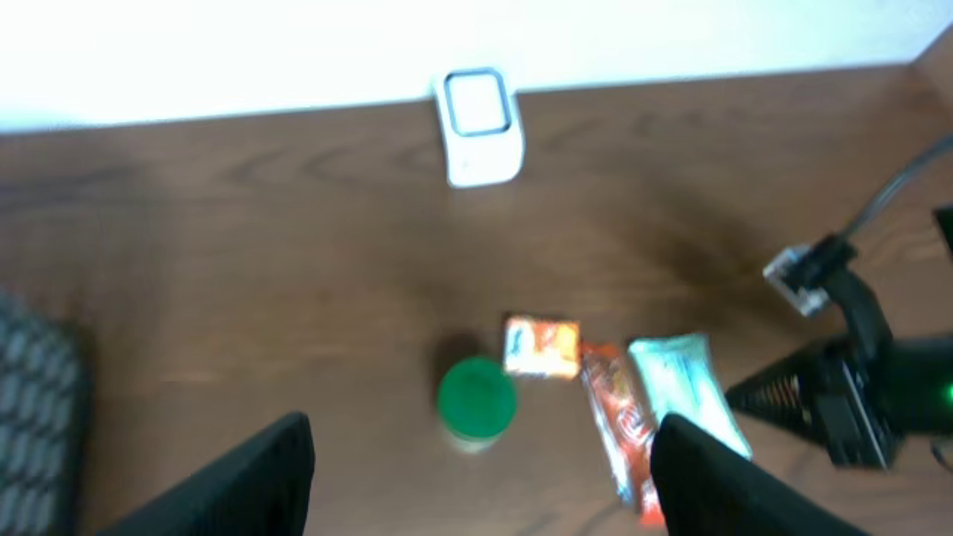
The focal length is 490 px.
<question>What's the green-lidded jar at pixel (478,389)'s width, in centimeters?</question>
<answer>About 6.7 cm, judging by the image.</answer>
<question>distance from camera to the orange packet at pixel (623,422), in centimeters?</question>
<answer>The orange packet at pixel (623,422) sits about 46.7 cm away.</answer>
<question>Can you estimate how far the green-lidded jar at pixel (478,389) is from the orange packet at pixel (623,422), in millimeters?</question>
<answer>Close to 162 mm.</answer>
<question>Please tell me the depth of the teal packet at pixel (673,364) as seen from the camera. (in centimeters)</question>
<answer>Somewhere near 48.6 cm.</answer>
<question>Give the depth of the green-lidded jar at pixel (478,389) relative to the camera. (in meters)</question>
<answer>Roughly 0.400 m.</answer>
